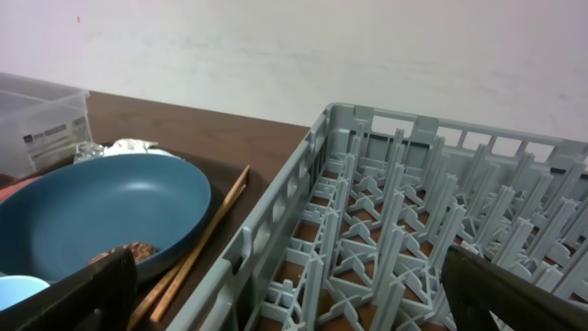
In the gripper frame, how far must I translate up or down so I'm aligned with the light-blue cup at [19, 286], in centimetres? 7 centimeters down
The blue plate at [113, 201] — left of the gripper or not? yes
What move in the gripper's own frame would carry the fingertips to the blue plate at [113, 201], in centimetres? 22 centimeters left; 12 centimeters down; 24 centimeters forward
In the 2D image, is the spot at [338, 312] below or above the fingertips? below
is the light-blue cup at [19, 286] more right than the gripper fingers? no
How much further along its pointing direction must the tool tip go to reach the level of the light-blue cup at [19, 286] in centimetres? 6 centimeters
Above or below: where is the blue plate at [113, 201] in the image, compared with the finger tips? above
